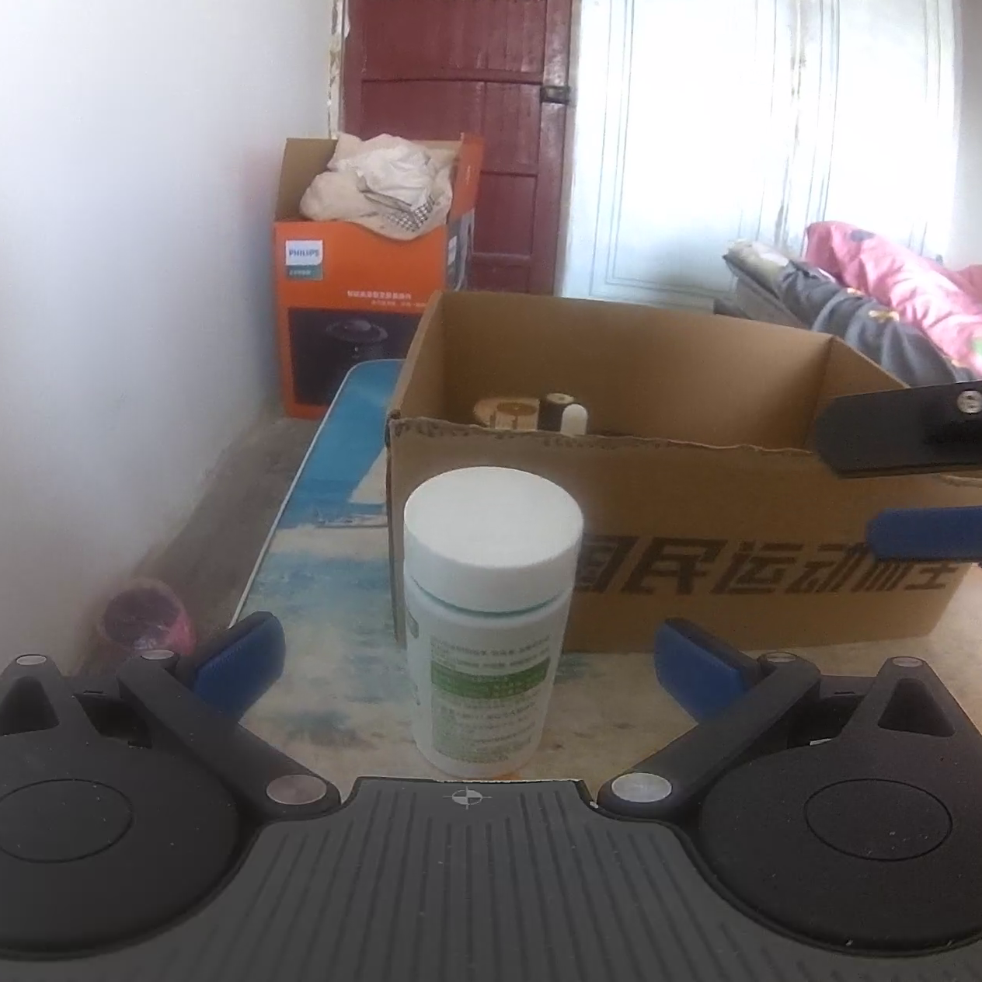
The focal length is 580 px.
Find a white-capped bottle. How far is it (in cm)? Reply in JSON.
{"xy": [492, 618], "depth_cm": 15.0}
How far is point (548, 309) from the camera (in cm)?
37.2
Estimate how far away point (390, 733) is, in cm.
21.5
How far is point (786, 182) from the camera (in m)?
1.675
